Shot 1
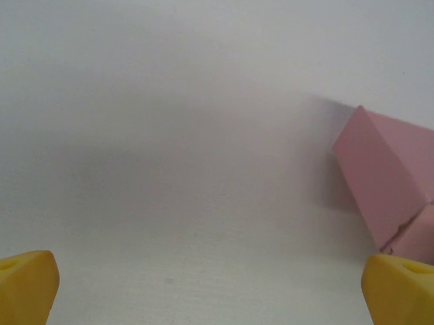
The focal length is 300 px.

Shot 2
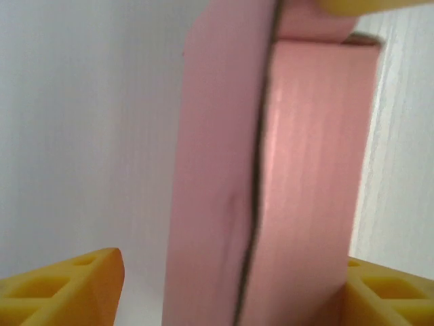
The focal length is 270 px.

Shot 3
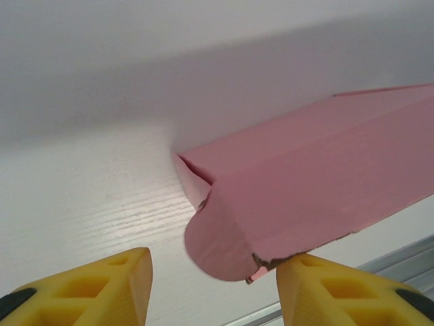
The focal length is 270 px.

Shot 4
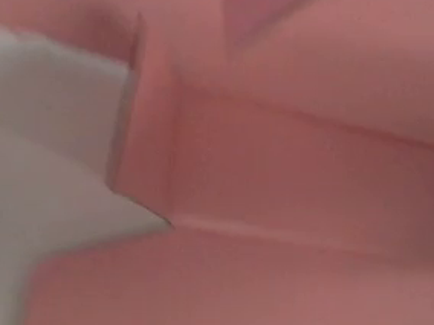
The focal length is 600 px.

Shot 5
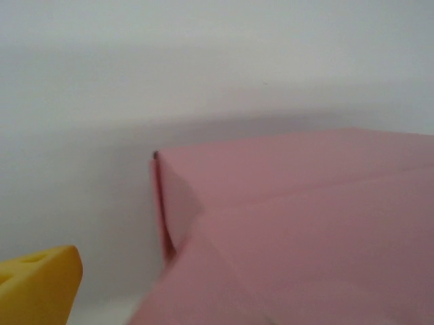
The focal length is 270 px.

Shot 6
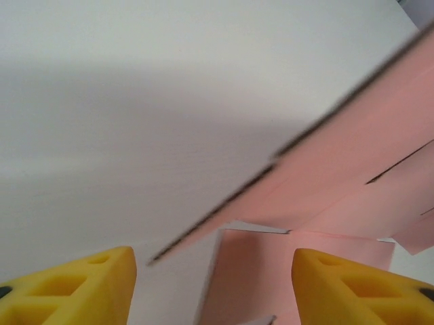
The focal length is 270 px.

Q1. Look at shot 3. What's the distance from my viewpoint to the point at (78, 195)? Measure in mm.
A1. Approx. 182 mm

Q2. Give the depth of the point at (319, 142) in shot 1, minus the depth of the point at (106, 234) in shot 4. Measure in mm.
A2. 95 mm

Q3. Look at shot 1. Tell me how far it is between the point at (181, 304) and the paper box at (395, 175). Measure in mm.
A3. Approx. 149 mm

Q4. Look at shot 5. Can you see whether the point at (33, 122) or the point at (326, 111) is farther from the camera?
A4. The point at (326, 111)

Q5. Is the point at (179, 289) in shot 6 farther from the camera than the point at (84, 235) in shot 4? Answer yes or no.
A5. Yes

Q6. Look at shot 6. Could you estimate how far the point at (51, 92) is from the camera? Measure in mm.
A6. Approx. 228 mm

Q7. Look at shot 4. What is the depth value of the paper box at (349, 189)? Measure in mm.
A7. Approx. 193 mm

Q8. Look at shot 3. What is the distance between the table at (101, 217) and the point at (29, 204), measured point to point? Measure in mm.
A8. Approx. 46 mm

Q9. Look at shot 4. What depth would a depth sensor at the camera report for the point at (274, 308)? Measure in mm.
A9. Approx. 173 mm

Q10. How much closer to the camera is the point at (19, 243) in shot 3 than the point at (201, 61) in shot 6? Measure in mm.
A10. 142 mm

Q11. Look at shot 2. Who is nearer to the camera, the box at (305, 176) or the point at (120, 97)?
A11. The box at (305, 176)

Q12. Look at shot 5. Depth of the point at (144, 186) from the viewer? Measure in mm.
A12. Approx. 183 mm

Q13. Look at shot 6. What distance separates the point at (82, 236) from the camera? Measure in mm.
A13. Approx. 188 mm

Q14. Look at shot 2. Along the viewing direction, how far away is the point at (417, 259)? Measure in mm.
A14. Approx. 170 mm

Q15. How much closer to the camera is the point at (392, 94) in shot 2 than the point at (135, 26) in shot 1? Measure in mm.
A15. 47 mm

